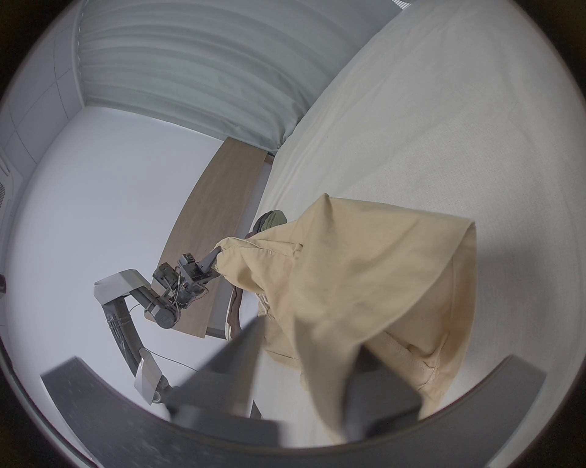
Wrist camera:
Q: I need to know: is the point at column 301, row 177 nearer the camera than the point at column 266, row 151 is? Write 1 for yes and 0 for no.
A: 1
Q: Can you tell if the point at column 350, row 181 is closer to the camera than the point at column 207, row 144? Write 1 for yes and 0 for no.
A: 1
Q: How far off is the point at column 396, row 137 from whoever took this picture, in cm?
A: 18.3
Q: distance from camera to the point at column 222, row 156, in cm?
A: 113.0
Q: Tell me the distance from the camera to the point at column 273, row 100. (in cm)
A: 89.2
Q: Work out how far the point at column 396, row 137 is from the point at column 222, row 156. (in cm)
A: 128.4
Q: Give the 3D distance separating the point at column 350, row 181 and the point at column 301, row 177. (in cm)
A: 27.4
